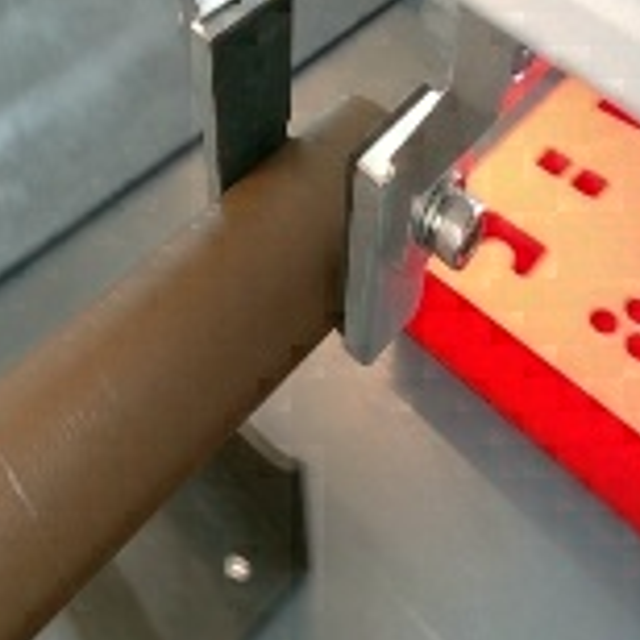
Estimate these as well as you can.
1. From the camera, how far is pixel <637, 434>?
From the viewpoint of this photo, pixel <637, 434> is 31.7 cm away.
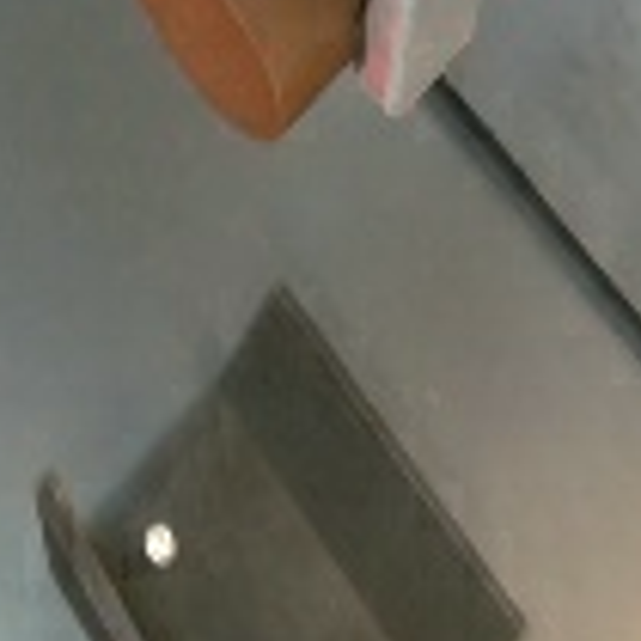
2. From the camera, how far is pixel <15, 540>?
From the viewpoint of this photo, pixel <15, 540> is 34.0 cm away.
